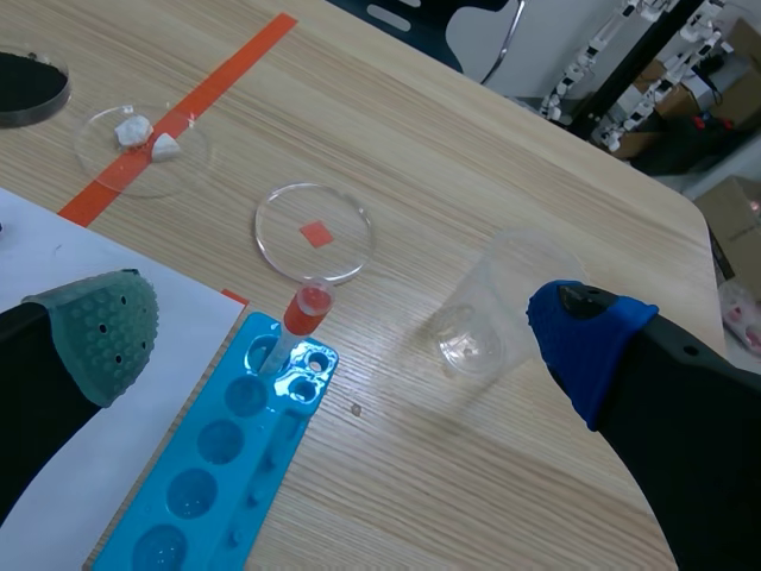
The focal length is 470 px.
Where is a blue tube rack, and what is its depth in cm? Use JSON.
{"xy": [227, 463], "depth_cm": 19.8}
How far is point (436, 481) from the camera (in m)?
0.278
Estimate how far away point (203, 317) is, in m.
0.283
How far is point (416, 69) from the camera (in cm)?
48.0
